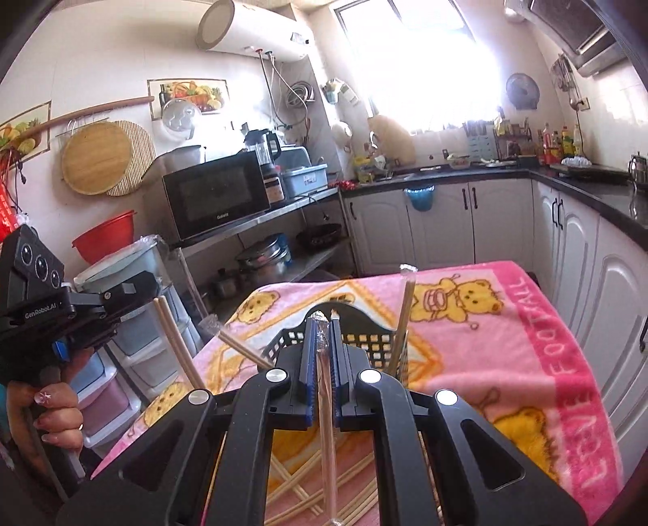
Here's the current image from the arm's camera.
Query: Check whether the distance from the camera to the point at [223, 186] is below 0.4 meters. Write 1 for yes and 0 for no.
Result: 0
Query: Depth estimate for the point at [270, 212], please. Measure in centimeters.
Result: about 113.8 centimeters
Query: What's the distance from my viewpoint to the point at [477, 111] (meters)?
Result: about 1.388 meters
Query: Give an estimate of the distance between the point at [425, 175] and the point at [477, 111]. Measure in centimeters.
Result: about 83.9 centimeters
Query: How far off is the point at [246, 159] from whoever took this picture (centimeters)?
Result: about 89.5 centimeters
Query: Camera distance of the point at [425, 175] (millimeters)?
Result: about 1442 millimeters
